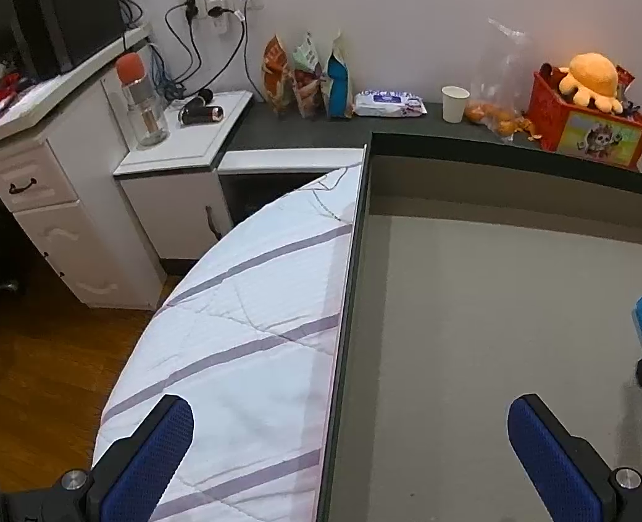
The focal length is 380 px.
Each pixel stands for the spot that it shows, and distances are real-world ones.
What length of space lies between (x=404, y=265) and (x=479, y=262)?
0.051 meters

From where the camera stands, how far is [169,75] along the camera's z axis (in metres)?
1.045

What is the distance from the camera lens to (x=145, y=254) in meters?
1.089

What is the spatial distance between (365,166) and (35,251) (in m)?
1.801

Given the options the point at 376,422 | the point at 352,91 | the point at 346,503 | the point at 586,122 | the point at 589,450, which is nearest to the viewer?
the point at 589,450

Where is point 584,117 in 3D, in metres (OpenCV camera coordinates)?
(0.655, -0.380, 0.745)

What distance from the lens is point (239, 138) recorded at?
3.165 feet

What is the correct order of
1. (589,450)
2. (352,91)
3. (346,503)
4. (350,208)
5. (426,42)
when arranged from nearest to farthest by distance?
(589,450), (346,503), (350,208), (426,42), (352,91)

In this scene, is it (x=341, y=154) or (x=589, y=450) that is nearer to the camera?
(x=589, y=450)

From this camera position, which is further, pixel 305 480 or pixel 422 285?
pixel 422 285

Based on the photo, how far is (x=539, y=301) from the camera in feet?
0.693

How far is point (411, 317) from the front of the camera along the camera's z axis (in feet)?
0.701

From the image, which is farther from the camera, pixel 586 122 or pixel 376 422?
pixel 586 122

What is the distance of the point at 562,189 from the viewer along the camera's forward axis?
239 mm

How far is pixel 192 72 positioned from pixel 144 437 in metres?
1.206

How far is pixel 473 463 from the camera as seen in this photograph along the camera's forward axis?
15.5 cm

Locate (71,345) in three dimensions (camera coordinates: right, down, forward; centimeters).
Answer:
(-86.1, 26.7, 107.5)

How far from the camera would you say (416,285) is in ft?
0.745

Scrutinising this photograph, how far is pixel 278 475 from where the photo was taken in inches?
6.40

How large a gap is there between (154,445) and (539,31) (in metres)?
1.178

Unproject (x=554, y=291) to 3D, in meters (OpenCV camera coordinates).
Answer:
(0.153, 0.018, 0.215)

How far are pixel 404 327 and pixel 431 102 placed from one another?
3.313ft

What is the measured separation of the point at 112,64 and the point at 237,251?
925 mm
